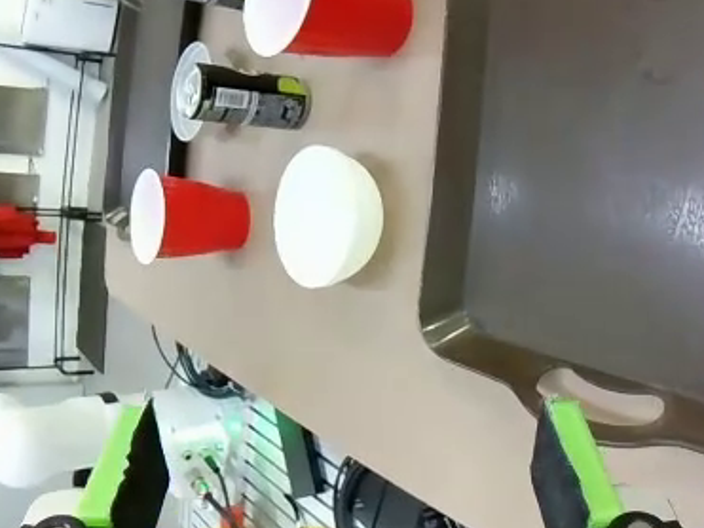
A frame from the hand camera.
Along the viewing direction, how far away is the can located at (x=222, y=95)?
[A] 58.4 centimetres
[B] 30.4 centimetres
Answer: A
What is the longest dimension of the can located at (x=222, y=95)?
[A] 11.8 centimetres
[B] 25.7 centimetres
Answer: A
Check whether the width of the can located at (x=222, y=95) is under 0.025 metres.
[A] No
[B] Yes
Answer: A
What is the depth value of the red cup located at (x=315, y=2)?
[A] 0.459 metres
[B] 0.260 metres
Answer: A
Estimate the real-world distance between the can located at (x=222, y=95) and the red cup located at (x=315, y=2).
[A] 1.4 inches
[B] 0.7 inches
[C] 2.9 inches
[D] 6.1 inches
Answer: D
